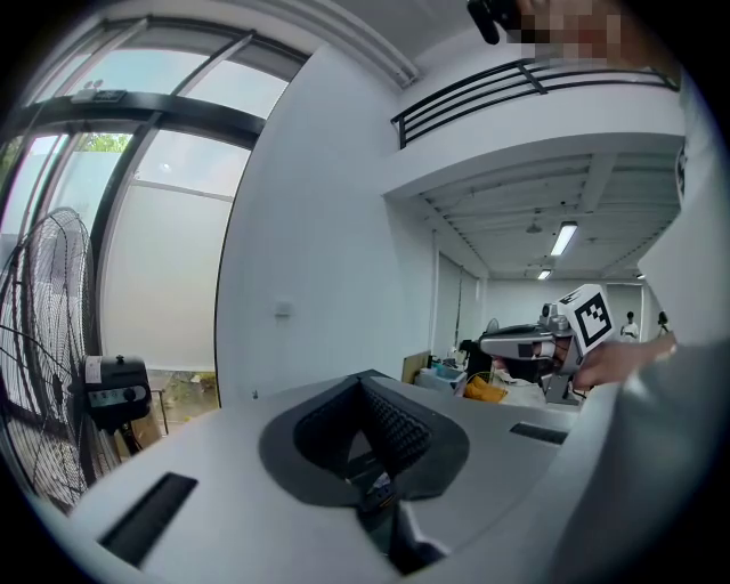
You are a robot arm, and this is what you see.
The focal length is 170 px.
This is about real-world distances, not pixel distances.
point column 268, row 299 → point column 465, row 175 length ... 168.4 cm
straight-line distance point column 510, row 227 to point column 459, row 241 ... 89.6 cm
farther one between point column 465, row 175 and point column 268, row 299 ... Point column 465, row 175
